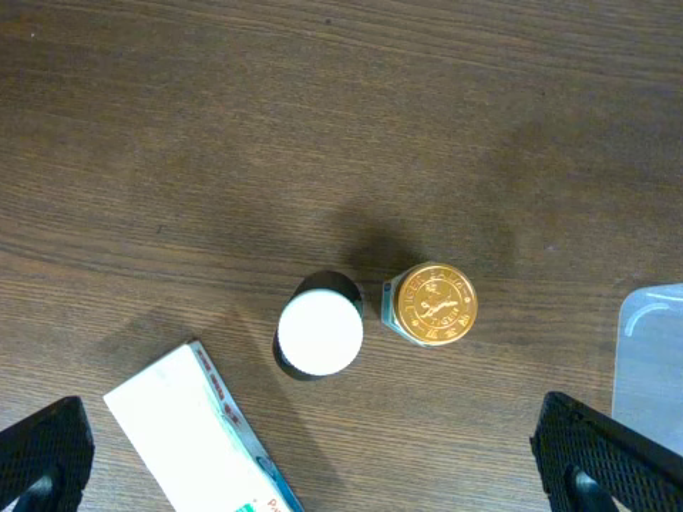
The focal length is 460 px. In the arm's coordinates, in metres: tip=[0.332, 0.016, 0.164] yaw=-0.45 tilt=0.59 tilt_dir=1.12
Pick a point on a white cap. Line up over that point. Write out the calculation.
White cap: pixel (320, 324)
Spot straight below the gripper: (314, 378)
Gap right in the picture ≈ 0.002 m
Gap up in the picture ≈ 0.019 m
Picture right, in the arm's axes = (cos(yaw), sin(yaw)) = (cos(-0.45), sin(-0.45)) = (0.900, -0.435)
Picture up, in the arm's axes = (-sin(yaw), cos(yaw)) = (0.435, 0.900)
Move = gap right × picture right + gap up × picture up = 0.002 × (0.900, -0.435) + 0.019 × (0.435, 0.900) = (0.010, 0.016) m
New position = tip + move = (0.332, 0.016) + (0.010, 0.016) = (0.342, 0.032) m
Distance to move = √(0.010² + 0.016²) = 0.019 m
Lined up already (within 0.02 m)? 0.019 < 0.02, so yes
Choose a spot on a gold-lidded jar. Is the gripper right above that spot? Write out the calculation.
Gold-lidded jar: pixel (427, 293)
Spot straight below the gripper: (314, 378)
Gap right in the picture ≈ 0.054 m
Gap up in the picture ≈ 0.034 m
Picture right, in the arm's axes = (cos(yaw), sin(yaw)) = (cos(-0.45), sin(-0.45)) = (0.900, -0.435)
Picture up, in the arm's axes = (-sin(yaw), cos(yaw)) = (0.435, 0.900)
Move = gap right × picture right + gap up × picture up = 0.054 × (0.900, -0.435) + 0.034 × (0.435, 0.900) = (0.063, 0.007) m
New position = tip + move = (0.332, 0.016) + (0.063, 0.007) = (0.395, 0.023) m
Distance to move = √(0.063² + 0.007²) = 0.063 m
Lined up (within 0.02 m)? 0.063 ≥ 0.02, so no
